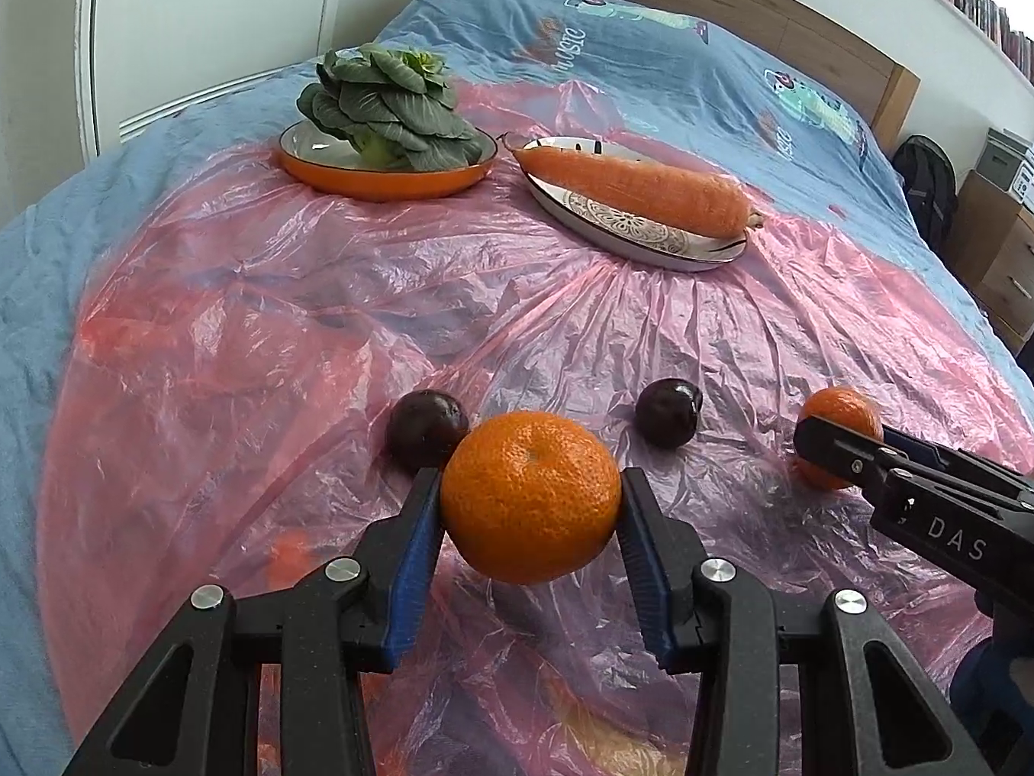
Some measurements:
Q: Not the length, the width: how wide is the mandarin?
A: About 1.6 inches.
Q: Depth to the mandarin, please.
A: About 3.8 inches.
